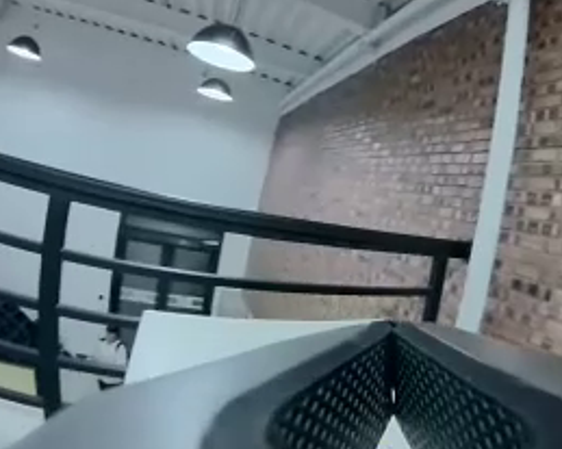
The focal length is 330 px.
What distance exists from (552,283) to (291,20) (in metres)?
3.77

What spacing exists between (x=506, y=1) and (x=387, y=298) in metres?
1.85

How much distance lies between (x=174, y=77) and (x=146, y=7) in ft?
4.38

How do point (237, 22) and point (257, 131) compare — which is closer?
point (237, 22)

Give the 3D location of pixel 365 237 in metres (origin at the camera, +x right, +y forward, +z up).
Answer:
(0.301, 1.171, -0.052)

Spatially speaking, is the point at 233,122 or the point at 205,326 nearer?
the point at 205,326

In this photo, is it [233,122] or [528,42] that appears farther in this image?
[233,122]

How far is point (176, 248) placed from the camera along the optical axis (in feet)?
20.75

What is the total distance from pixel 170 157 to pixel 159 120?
1.953 feet

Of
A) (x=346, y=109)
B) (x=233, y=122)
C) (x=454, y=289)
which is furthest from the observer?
(x=233, y=122)

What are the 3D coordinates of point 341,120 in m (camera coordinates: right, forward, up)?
(0.566, 3.094, 1.026)

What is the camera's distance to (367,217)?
7.512ft

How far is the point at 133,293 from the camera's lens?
6.31m

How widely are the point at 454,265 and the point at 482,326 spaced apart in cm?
33.1

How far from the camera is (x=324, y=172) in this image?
3.29 metres

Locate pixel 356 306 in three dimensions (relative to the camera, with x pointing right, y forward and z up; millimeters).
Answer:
(500, 2239, -582)

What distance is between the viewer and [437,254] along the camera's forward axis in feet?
4.08

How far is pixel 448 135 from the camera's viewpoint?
5.104 feet

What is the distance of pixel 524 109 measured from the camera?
1.06m

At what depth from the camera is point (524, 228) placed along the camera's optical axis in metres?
1.04

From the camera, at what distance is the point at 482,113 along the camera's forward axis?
51.67 inches

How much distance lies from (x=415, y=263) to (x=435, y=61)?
1290mm

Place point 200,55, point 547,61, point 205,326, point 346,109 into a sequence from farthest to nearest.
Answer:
point 346,109 → point 200,55 → point 547,61 → point 205,326
